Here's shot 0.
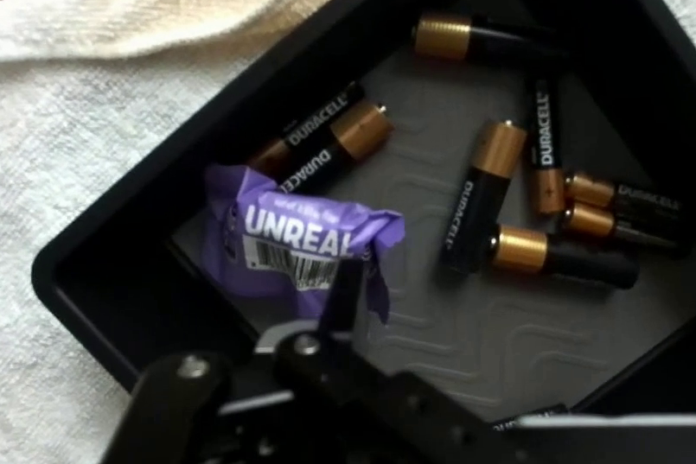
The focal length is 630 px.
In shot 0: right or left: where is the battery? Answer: Right.
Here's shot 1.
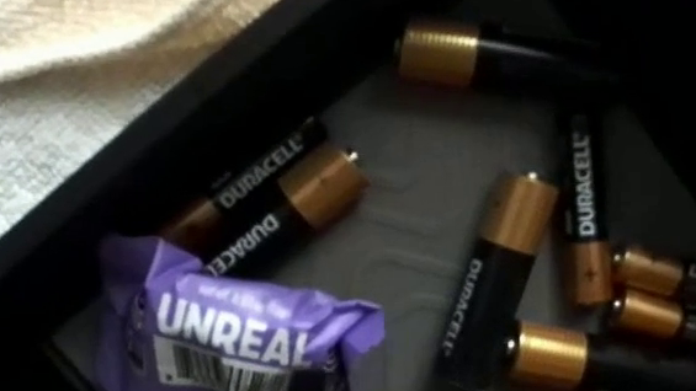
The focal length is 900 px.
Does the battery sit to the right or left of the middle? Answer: Right.
